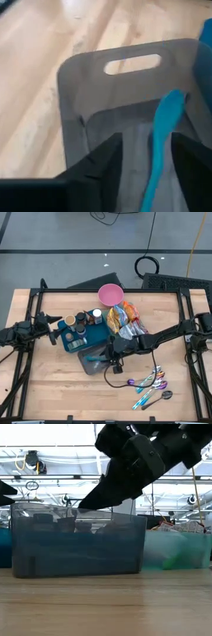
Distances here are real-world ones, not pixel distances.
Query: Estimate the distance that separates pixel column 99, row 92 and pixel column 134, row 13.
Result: Somewhere around 211 millimeters.
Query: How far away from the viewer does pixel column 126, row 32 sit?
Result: Depth: 308 millimeters.
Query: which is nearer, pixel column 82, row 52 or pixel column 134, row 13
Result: Pixel column 82, row 52 is closer to the camera.
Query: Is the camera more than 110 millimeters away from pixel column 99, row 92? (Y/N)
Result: Y.
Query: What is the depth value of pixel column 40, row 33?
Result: 311 millimeters or so.
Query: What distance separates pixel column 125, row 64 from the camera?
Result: I'd estimate 264 millimeters.
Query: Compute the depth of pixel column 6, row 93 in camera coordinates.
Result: Maybe 247 millimeters.
